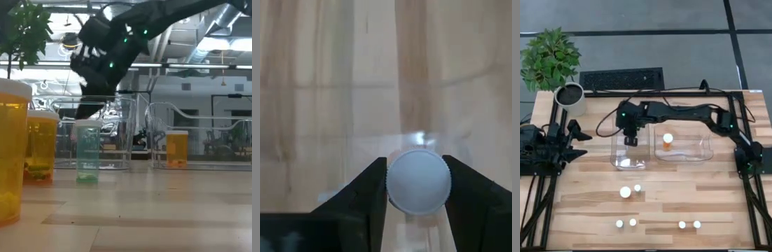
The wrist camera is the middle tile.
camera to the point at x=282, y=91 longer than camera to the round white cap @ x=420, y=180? Yes
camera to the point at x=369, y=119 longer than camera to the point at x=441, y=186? Yes
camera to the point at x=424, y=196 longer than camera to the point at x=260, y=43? No
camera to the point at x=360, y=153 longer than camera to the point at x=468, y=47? No
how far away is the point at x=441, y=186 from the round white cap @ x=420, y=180 0.9 centimeters
